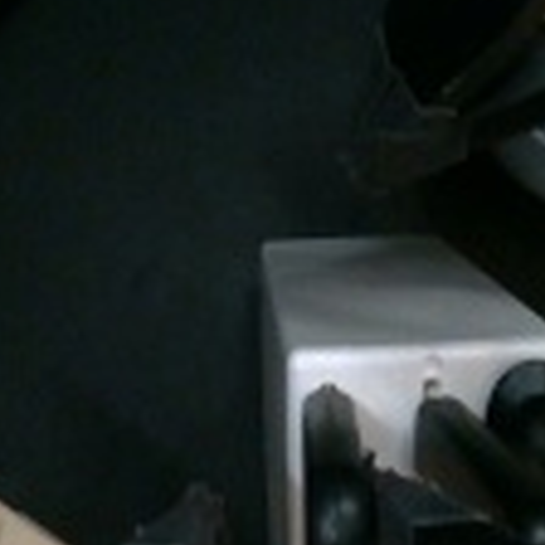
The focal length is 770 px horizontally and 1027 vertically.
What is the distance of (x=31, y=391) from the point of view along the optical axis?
0.32 meters

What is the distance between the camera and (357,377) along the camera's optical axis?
7.32 inches

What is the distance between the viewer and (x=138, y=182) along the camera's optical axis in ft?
1.14

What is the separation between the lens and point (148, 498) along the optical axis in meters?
0.31

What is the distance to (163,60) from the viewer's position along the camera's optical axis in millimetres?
366

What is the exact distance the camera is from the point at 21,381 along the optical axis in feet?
1.06

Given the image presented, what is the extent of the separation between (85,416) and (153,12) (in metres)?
0.15

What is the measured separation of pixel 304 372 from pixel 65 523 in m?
0.16

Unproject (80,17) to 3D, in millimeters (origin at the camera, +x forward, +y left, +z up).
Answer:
(372, 90, 89)

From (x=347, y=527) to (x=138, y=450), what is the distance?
0.20 m

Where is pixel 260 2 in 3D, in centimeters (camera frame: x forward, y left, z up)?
(37.5, 0.6, 9.5)

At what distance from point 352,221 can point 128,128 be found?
10.7cm

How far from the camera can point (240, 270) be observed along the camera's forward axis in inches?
13.29

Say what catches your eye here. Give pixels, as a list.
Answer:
- white knife block (386,313)

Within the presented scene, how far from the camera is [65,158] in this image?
1.155 ft
